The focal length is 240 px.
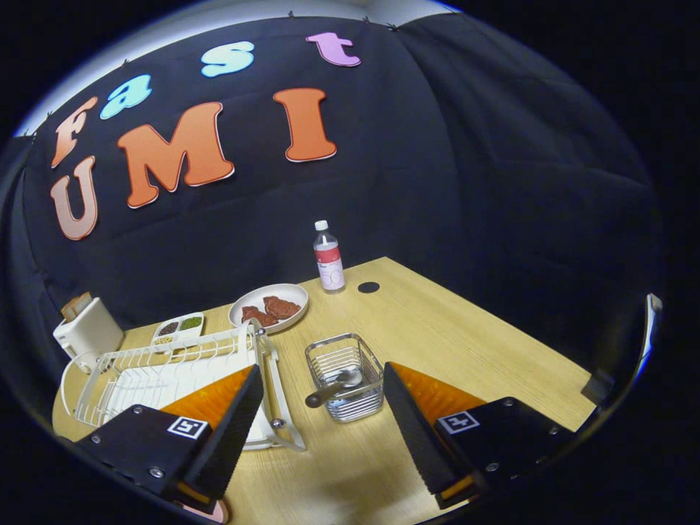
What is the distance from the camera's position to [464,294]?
0.876m

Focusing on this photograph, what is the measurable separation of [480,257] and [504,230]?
16.1cm

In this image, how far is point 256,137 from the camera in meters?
0.541

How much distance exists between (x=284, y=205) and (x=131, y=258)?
516 mm

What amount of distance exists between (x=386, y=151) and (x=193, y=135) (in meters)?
0.582

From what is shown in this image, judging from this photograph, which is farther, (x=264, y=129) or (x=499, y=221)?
(x=499, y=221)

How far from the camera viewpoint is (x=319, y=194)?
2.180 feet

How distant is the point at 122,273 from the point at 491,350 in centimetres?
96.1

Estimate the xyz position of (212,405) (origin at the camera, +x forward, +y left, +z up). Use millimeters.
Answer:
(80, 63, -79)

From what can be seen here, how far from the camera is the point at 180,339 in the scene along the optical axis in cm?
41.1

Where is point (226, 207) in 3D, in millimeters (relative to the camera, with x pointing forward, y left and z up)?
(577, 333, 178)

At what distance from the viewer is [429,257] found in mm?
860

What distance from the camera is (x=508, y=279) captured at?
67.4 centimetres

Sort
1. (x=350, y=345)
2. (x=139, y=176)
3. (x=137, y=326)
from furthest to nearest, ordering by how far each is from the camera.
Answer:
(x=137, y=326) > (x=139, y=176) > (x=350, y=345)

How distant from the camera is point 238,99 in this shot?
18.64 inches

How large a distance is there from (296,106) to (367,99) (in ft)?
0.788

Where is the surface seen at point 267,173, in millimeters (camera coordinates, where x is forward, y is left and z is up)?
(591, 218, 287)

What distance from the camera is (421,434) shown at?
6.9 cm

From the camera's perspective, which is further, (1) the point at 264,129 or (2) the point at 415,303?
(1) the point at 264,129

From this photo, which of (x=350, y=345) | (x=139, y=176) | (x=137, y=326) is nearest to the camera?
(x=350, y=345)

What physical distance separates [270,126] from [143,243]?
1.771 feet

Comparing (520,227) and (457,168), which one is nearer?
(520,227)

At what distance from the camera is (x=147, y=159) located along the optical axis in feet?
1.409
